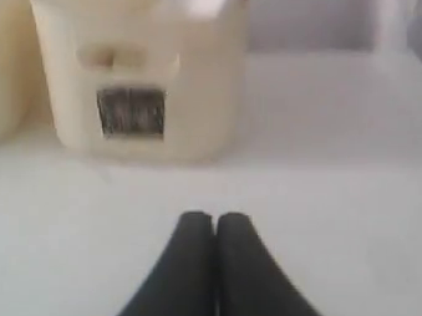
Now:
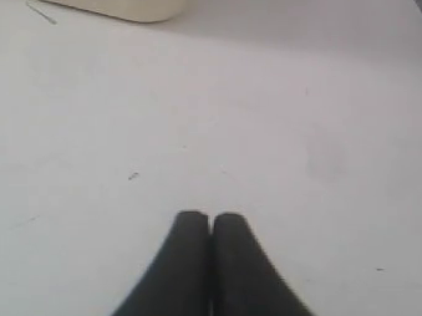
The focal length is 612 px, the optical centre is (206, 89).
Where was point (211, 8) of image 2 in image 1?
[254, 142]
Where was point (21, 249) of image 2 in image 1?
out of view
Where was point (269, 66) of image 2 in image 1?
[318, 193]
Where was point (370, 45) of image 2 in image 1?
[416, 155]
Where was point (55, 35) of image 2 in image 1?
[111, 194]
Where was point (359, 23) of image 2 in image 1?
[401, 134]
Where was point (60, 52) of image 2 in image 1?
[118, 211]
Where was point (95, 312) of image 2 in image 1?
out of view
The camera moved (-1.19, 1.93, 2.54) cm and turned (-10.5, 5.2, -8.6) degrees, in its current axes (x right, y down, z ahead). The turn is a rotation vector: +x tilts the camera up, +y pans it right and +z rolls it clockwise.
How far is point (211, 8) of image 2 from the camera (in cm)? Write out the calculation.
Match in image 1: (254, 142)
Lens distortion: small
Corrected for the turn = (254, 142) rotated by (10.5, -5.2, 8.6) degrees = (198, 32)
Disparity in y = 32 - 8 = 24 px
Pixels from centre = 32 - 89 = -57 px
Depth = (focal length * move down - pixels from centre * move ahead) / disparity = (612 * 1.93 - (-57) * 2.54) / 24 = (1181.16 - (-144.78)) / 24 = 1325.94 / 24 = 55.2 cm
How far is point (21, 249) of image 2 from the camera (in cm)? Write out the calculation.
Match in image 1: out of view, so can't triangulate
Depth ~ 30.7 cm
